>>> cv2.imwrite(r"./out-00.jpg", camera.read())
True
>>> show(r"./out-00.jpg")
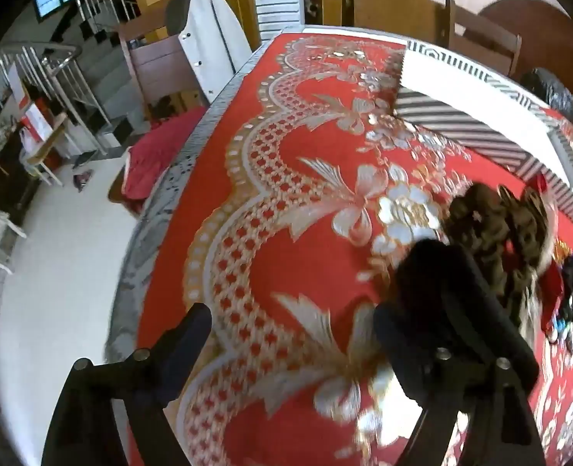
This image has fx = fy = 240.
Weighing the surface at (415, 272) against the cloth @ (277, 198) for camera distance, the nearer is the surface at (415, 272).
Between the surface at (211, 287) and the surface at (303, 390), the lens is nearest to the surface at (303, 390).
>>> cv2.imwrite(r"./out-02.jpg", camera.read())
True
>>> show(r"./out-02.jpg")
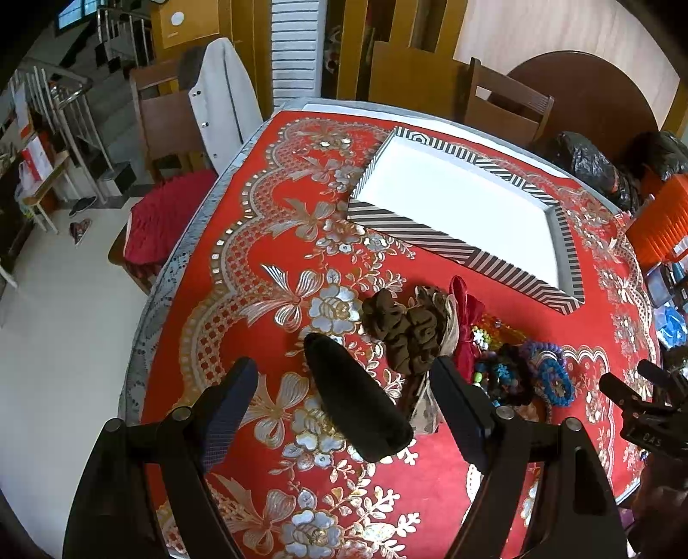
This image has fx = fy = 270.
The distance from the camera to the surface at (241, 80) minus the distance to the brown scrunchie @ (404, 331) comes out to 383mm.
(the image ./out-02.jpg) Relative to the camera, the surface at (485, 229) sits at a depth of 313mm.
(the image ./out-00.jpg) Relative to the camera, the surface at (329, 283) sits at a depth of 127mm.
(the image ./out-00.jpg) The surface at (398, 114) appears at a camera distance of 186mm.
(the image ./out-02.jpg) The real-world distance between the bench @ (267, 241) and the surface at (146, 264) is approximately 581mm.
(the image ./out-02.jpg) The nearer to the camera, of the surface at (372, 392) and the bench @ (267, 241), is the surface at (372, 392).
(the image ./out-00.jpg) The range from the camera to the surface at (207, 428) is 92mm.
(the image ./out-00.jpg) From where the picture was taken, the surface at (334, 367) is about 105mm away.
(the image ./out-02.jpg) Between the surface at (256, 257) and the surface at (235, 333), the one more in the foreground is the surface at (235, 333).
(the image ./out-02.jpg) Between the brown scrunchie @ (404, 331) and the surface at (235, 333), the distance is 147mm.
